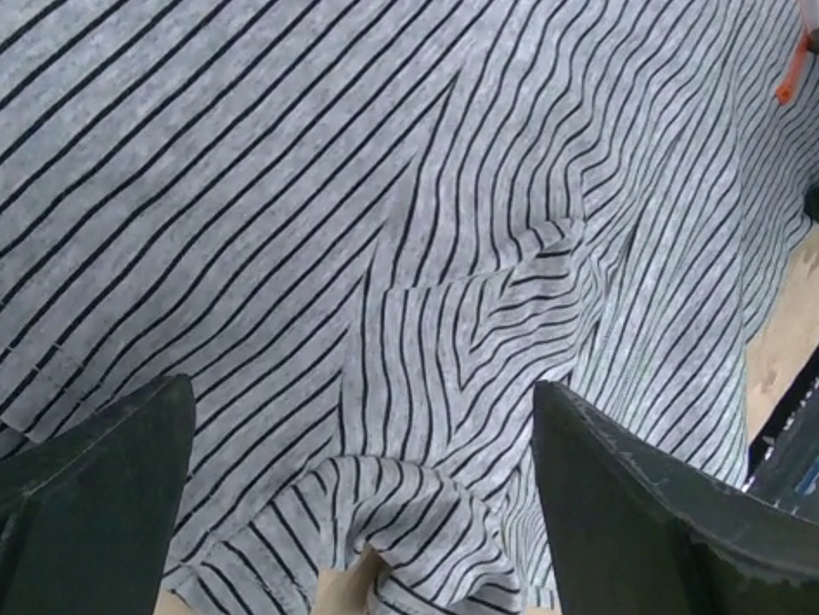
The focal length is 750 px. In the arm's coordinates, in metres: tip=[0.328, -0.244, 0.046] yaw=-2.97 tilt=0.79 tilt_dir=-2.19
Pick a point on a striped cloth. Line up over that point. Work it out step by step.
Striped cloth: at (348, 132)
Spot straight below the gripper: (286, 341)
Gap right in the image ≈ 0.017 m
Gap up in the image ≈ 0.047 m
Image right, in the arm's axes = (cos(yaw), sin(yaw)) = (cos(-2.97), sin(-2.97)) = (-0.985, -0.171)
Image up, in the arm's axes = (-sin(yaw), cos(yaw)) = (0.171, -0.985)
Move = gap right × image right + gap up × image up = 0.017 × (-0.985, -0.171) + 0.047 × (0.171, -0.985) = (-0.009, -0.049) m
New position = tip + move = (0.328, -0.244) + (-0.009, -0.049) = (0.319, -0.293) m
Distance to move = √((-0.009)² + (-0.049)²) = 0.050 m
Lined up to begin with (within 0.02 m)? 0.050 ≥ 0.02, so no
